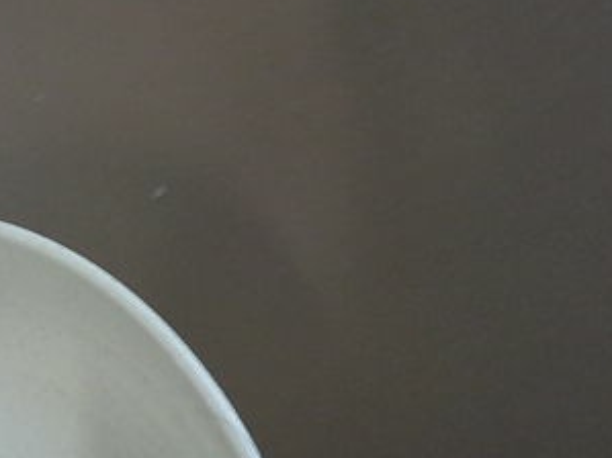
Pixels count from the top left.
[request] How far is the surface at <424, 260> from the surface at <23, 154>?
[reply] 13.7 centimeters
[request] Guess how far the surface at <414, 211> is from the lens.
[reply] 23.0 centimeters
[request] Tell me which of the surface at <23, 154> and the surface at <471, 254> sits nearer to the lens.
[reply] The surface at <471, 254>
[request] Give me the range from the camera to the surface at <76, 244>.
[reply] 27.7 centimeters
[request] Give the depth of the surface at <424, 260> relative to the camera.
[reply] 22.7 centimeters
